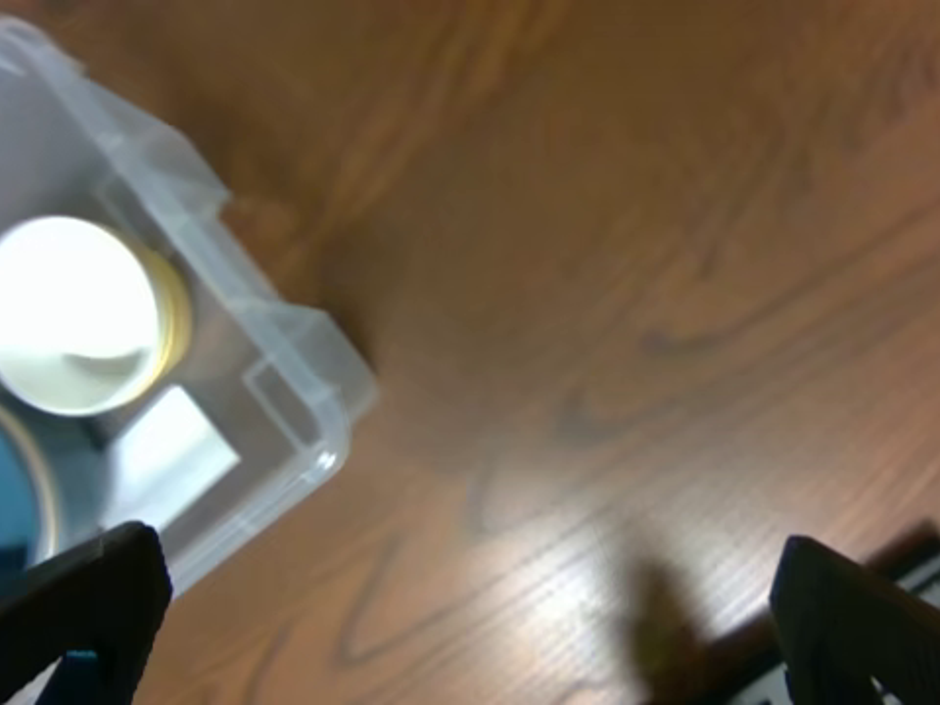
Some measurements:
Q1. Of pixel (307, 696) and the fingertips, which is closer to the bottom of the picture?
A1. Pixel (307, 696)

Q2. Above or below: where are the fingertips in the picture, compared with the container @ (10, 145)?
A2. Below

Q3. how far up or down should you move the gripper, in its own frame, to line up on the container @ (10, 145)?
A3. Up: 28 mm

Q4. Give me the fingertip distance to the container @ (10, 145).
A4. Roughly 397 mm

